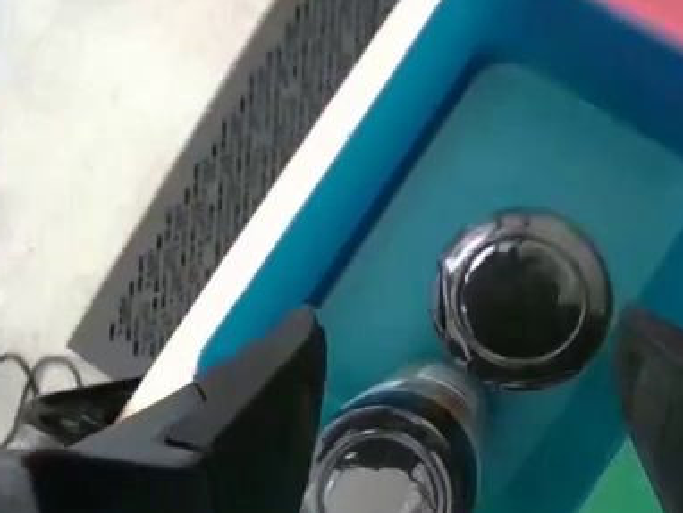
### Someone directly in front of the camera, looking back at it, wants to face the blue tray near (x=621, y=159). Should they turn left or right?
Left

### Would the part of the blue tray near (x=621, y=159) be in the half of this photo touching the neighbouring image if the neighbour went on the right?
Yes

